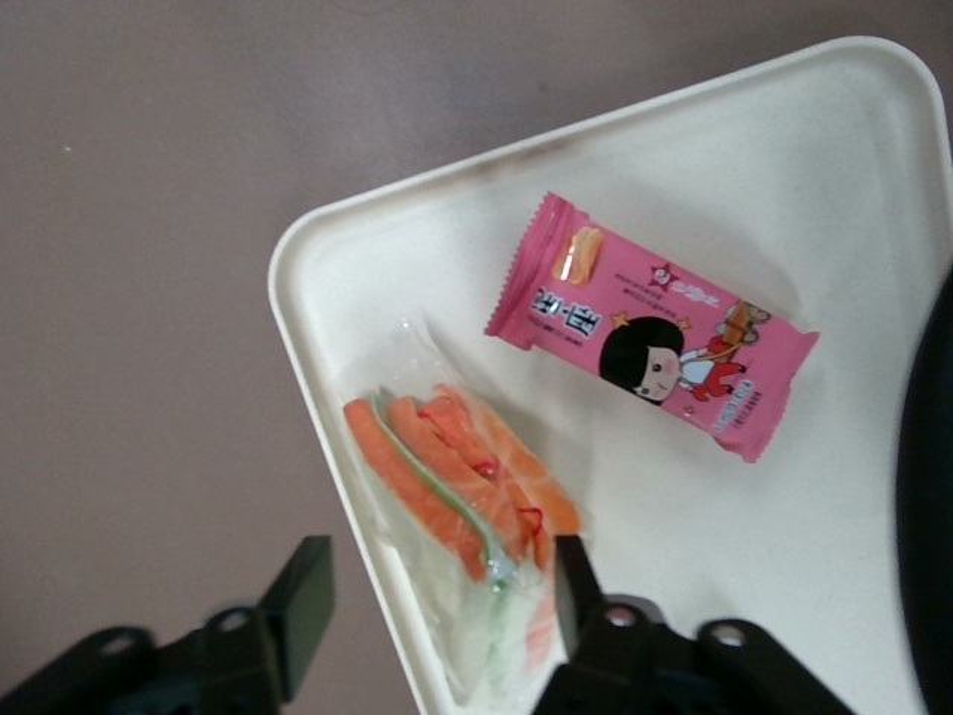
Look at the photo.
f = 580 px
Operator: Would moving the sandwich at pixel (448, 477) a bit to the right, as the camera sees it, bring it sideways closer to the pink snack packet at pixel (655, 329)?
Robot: Yes
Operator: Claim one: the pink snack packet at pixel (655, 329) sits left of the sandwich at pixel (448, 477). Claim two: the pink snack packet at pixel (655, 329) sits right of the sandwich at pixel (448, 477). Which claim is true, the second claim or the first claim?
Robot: The second claim
